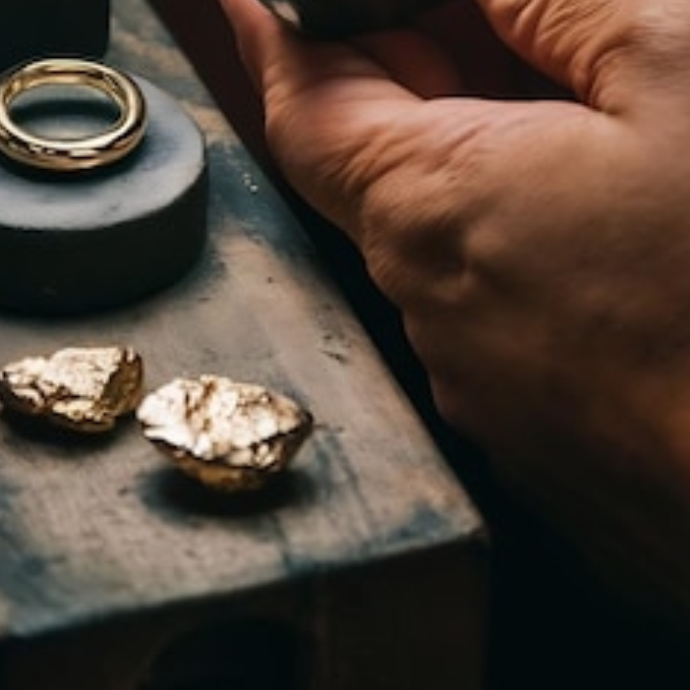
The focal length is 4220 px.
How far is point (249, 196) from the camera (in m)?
0.81
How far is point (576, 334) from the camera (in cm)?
74.6
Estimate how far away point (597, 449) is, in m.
0.75
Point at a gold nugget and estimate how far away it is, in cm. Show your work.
Pixel: (225, 429)
Endpoints: (140, 414), (302, 443)
Apparent size = √((302 − 140)² + (443 − 414)²) = 165 px
True size ≈ 2.9 cm
Depth = focal length × true size ÷ apparent size = 4220 × 2.9 ÷ 165 = 74.2 cm
